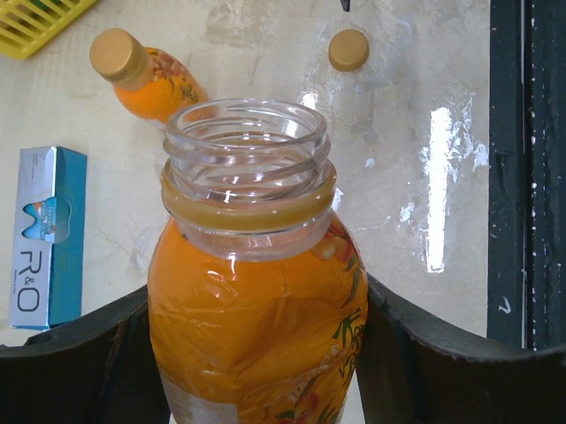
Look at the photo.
If only the left half of the picture were kept, would the blue box at (x=46, y=293) be cropped out?
Answer:
No.
Pick the item nearer the photo's left edge: the cap at (x=348, y=50) or the bottle at (x=258, y=280)?
Answer:
The bottle.
To centre the blue box at (x=46, y=293) by trimming the frame, which side should I trim, right or left?
Answer:
Right.
Scanning the photo from top to bottom, which of the cap at (x=348, y=50) or the bottle at (x=258, y=280) would you reach last?
Answer:
The bottle.
